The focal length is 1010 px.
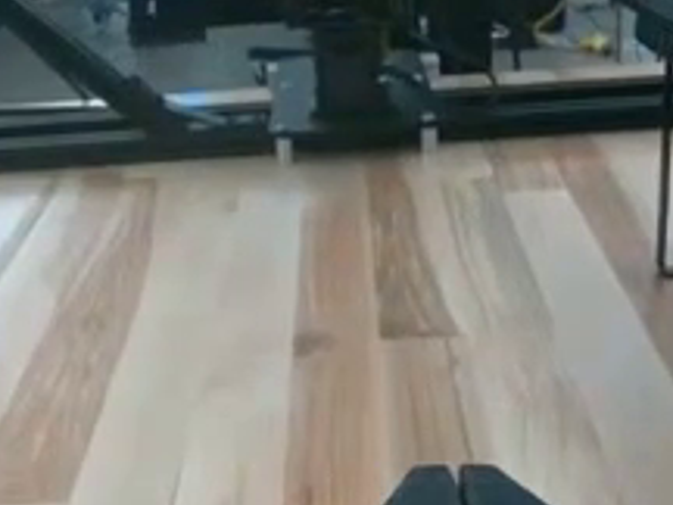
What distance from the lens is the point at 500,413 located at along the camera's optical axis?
0.444 metres

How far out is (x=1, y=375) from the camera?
506 mm

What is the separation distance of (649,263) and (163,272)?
0.921ft

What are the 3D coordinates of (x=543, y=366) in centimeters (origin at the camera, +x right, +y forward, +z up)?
(9.8, 47.7, -5.4)

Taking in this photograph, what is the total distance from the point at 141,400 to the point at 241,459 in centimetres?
7.2

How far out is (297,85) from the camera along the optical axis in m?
0.813

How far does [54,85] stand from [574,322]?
0.529 metres

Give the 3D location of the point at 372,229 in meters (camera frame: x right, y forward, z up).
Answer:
(0.022, 0.638, 0.014)

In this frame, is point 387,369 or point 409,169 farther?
point 409,169

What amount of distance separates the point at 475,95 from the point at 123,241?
12.55 inches

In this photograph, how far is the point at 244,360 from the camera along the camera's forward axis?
0.502 metres

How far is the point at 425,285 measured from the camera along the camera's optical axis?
1.851ft

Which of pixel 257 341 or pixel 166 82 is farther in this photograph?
pixel 166 82

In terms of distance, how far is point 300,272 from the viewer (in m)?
0.588

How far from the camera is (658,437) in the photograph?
418mm

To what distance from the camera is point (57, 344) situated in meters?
0.530

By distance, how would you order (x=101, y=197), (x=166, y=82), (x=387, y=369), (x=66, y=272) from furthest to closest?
1. (x=166, y=82)
2. (x=101, y=197)
3. (x=66, y=272)
4. (x=387, y=369)

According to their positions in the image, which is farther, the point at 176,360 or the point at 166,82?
the point at 166,82

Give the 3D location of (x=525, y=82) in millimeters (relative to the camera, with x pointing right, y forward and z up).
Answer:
(153, 833, 137)

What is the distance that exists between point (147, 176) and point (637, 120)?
371 millimetres

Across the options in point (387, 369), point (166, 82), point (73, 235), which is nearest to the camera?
point (387, 369)

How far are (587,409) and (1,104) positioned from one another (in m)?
0.609

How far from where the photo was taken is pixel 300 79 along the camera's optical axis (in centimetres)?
82.5
